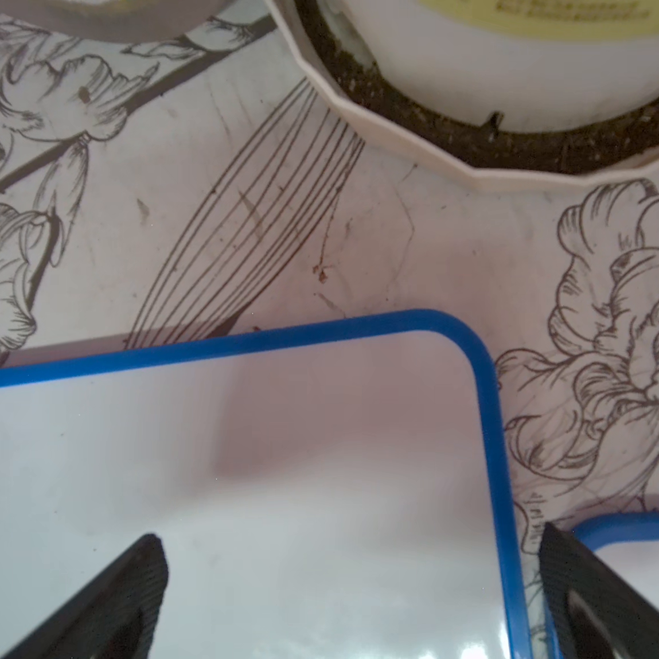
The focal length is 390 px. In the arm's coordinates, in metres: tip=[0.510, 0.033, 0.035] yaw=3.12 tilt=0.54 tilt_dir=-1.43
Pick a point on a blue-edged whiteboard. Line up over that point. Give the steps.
Blue-edged whiteboard: pixel (302, 452)
Where the gripper would land: (362, 523)
Error right in the image ≈ -0.018 m
Error up in the image ≈ 0.020 m
Image right, in the arm's axes = (cos(yaw), sin(yaw)) = (cos(3.12), sin(3.12)) = (-1.000, 0.022)
Image up, in the arm's axes = (-sin(yaw), cos(yaw)) = (-0.022, -1.000)
Move = error right * image right + error up * image up = -0.018 * (-1.000, 0.022) + 0.020 * (-0.022, -1.000) = (0.018, -0.020) m
New position = tip + move = (0.510, 0.033) + (0.018, -0.020) = (0.528, 0.013) m
Distance to move = sqrt(0.018^2 + (-0.020)^2) = 0.027 m
Lined up before the move (within 0.02 m)? 0.027 >= 0.02, so no
